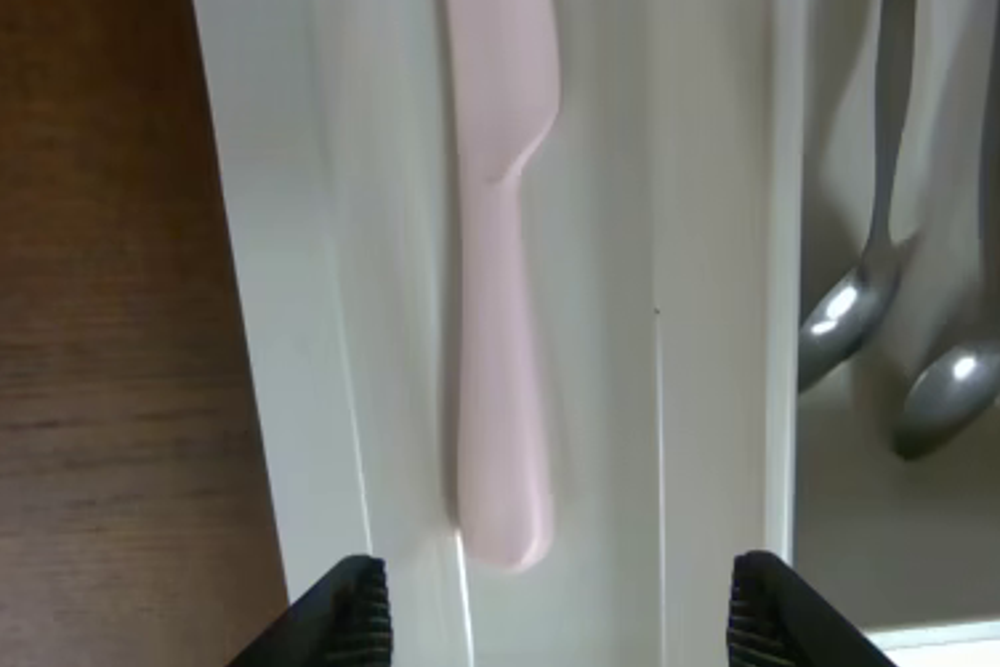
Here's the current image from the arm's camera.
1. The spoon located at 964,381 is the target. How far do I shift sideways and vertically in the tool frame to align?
Right by 3.8 inches, down by 1.5 inches
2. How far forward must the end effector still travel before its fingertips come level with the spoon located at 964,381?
4.2 inches
